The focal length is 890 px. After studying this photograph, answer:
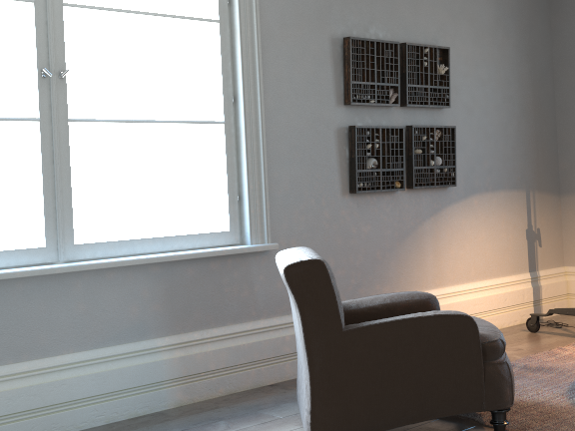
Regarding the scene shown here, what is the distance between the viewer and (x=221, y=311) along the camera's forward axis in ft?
15.6

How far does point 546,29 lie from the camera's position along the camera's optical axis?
279 inches

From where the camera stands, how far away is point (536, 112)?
695cm

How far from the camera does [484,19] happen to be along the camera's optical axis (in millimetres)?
6494

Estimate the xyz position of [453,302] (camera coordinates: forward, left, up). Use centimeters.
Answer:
(610, -112, -59)

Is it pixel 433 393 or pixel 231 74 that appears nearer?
pixel 433 393

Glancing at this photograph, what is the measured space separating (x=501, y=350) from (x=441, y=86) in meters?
2.79

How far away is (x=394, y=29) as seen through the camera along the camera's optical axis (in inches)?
228

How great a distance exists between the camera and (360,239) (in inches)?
218

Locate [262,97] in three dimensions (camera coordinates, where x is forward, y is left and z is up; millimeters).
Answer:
(4923, 143, 661)

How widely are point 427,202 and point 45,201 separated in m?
2.82

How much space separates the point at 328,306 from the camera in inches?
140

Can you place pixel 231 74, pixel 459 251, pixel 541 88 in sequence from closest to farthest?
1. pixel 231 74
2. pixel 459 251
3. pixel 541 88

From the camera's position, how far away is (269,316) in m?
4.99

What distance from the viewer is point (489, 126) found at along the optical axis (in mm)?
6514

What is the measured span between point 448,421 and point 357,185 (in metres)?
1.79

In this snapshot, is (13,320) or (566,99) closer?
(13,320)

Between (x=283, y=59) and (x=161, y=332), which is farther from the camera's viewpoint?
(x=283, y=59)

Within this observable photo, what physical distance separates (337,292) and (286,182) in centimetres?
158

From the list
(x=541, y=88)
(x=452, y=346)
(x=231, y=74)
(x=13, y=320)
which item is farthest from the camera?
(x=541, y=88)

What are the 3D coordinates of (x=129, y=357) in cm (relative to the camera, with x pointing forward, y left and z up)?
(432, 78, -70)

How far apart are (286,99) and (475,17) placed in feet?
6.66

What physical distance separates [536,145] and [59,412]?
173 inches
